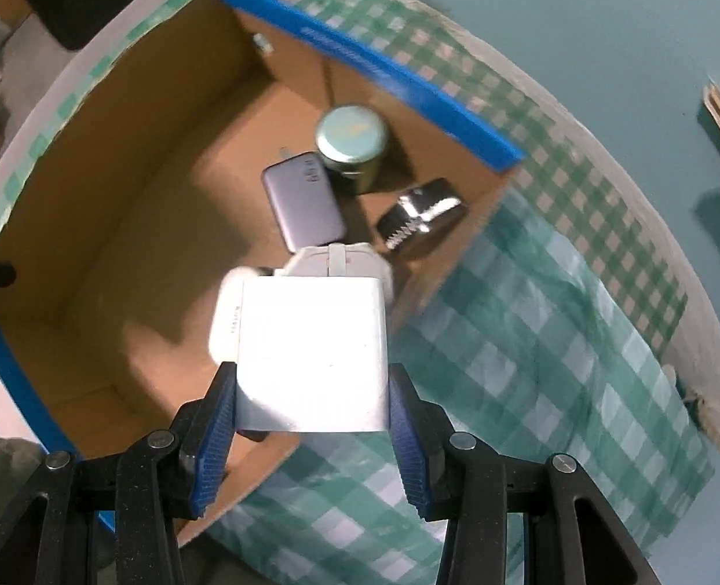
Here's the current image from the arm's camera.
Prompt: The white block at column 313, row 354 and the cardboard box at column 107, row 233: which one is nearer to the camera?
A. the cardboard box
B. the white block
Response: B.

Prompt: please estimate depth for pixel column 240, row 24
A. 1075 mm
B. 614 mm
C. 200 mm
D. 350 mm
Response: C.

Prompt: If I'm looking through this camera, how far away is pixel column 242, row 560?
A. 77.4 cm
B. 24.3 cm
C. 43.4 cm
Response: B.

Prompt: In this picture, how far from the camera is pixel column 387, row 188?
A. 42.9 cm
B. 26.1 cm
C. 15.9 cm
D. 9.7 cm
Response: B.

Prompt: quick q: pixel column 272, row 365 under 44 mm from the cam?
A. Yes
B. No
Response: B.

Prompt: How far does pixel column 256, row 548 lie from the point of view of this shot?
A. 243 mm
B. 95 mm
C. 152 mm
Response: A.

